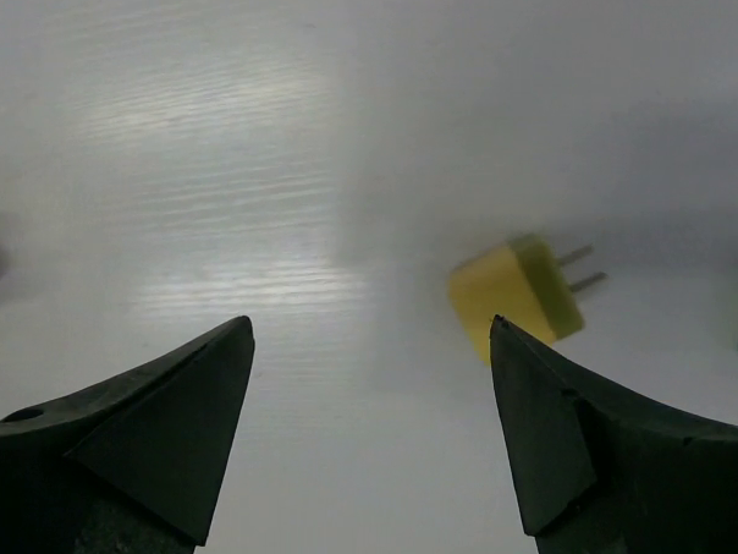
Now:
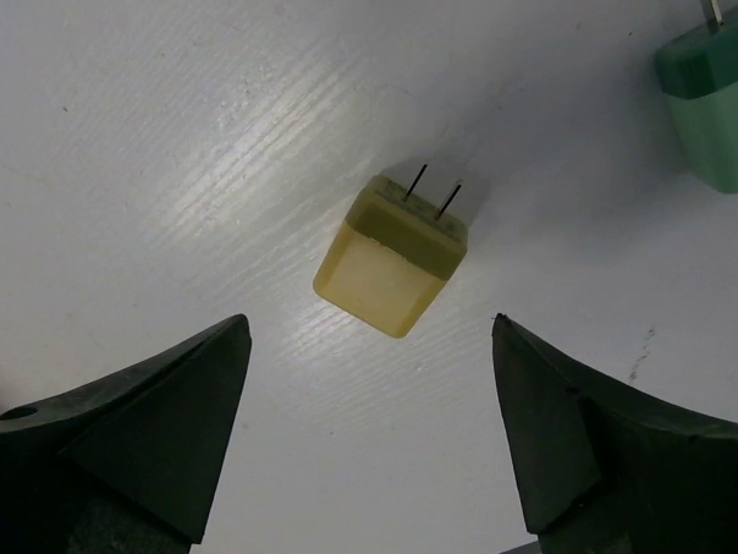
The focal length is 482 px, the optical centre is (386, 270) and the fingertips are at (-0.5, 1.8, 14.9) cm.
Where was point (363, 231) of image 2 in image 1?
[524, 271]
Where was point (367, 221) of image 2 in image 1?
[531, 265]
